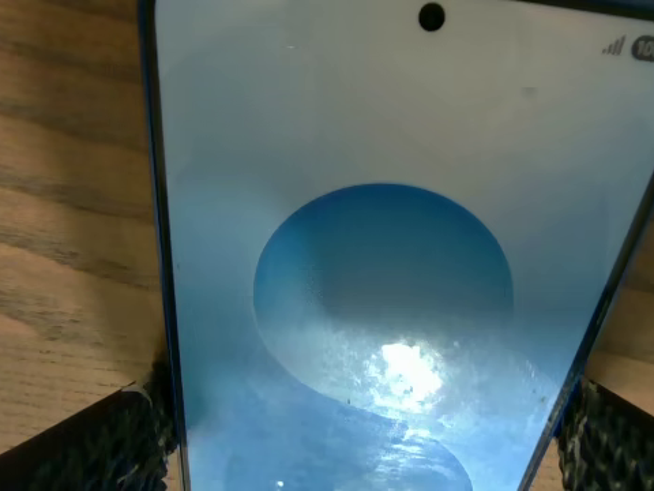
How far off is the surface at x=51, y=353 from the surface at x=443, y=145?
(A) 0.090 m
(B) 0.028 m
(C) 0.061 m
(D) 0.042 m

(A) 0.090 m

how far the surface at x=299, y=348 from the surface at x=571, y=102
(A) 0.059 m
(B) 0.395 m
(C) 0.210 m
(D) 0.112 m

(A) 0.059 m

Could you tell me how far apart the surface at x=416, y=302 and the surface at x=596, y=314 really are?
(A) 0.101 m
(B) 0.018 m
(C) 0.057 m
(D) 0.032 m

(D) 0.032 m

